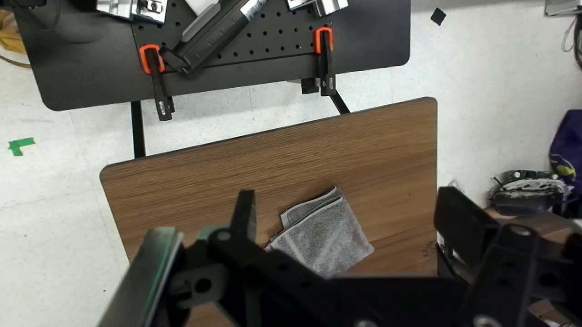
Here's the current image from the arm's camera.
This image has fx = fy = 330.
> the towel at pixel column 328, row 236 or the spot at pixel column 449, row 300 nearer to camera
The nearer one is the spot at pixel column 449, row 300.
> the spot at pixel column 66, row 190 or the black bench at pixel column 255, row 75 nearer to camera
The nearer one is the black bench at pixel column 255, row 75.
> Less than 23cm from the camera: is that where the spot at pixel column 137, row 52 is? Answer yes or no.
No.
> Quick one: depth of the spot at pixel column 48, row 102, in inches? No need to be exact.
It's about 19in away.
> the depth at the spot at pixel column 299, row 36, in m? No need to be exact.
About 0.56m from the camera.
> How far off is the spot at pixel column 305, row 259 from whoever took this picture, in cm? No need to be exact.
Its depth is about 68cm.
